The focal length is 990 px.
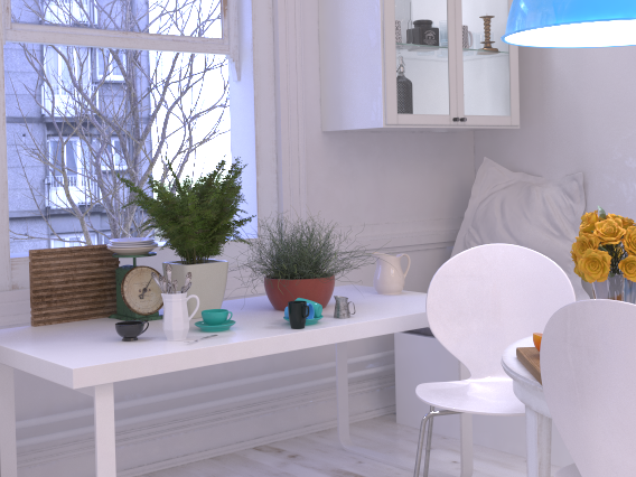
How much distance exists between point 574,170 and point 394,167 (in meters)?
0.79

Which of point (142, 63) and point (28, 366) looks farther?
point (142, 63)

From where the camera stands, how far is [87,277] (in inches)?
126

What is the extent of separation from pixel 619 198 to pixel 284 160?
1414 millimetres

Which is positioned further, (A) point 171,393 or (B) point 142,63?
(B) point 142,63

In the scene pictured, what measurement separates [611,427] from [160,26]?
2.62 meters

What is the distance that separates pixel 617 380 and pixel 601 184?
2591mm

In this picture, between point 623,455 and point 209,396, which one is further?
point 209,396

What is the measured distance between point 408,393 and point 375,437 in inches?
9.8

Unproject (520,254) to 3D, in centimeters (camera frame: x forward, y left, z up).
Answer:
(298, -61, -5)

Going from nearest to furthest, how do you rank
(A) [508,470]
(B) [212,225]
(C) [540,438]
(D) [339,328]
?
(C) [540,438]
(D) [339,328]
(B) [212,225]
(A) [508,470]

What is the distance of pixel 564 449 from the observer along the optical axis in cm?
353

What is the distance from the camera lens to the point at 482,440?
3.85 m

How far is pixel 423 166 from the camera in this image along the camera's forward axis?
179 inches

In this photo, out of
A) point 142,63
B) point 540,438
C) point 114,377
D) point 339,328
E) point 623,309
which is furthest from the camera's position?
point 142,63

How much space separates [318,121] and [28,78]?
338 centimetres

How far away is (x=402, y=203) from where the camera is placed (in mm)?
4477

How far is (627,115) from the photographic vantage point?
4.08 metres

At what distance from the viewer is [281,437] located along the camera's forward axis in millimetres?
4011

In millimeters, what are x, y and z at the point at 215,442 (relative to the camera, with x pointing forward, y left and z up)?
(3870, 391, -781)

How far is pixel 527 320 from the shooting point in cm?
297

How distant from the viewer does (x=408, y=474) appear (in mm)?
3534

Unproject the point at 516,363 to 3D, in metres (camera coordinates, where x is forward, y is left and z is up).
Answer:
(2.28, -0.46, -0.28)
